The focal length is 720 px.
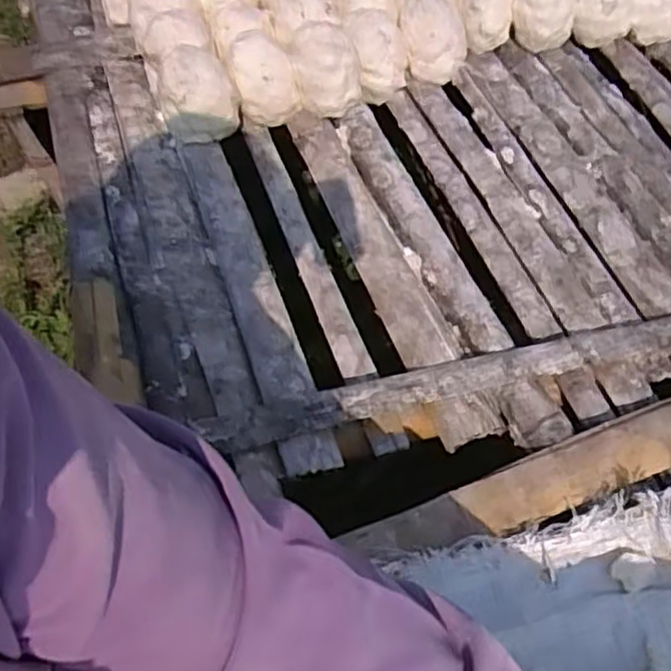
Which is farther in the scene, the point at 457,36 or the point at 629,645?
the point at 457,36

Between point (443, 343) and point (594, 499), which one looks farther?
point (443, 343)

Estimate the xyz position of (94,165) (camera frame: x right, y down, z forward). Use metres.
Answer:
(-0.262, -0.187, 0.778)

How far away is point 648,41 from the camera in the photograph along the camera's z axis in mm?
931

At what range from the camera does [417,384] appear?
0.643 m

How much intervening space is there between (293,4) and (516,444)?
1.867 ft

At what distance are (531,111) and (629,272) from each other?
258 millimetres

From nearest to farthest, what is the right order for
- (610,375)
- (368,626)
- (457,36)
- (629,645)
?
(368,626) → (629,645) → (610,375) → (457,36)

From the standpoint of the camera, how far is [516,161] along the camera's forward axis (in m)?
0.820

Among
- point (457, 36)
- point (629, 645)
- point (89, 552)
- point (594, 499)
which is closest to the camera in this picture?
point (89, 552)

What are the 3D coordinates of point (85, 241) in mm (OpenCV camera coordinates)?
(-251, -96, 728)

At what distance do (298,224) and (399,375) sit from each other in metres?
0.220

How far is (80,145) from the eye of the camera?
31.78 inches

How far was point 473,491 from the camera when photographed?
23.38 inches

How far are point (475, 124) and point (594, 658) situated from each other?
587 mm

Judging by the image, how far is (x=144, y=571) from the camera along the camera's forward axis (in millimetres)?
257

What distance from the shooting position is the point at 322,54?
2.555ft

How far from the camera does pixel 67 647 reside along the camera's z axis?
24.7 cm

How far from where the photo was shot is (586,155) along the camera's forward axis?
2.690 ft

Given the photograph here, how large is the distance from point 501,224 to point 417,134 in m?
0.174

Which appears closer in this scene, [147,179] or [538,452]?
[538,452]

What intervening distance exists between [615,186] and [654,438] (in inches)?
12.57

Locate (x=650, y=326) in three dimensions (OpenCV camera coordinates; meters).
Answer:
(0.304, -0.009, 0.678)
